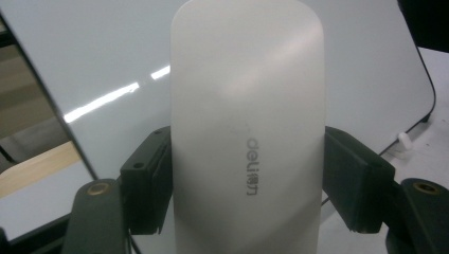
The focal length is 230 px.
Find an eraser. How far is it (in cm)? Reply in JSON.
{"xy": [247, 131], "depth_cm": 8.7}
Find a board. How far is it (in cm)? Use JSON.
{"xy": [95, 52], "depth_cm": 16.8}
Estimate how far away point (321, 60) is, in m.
0.090
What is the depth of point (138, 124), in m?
0.175
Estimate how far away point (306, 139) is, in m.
0.090
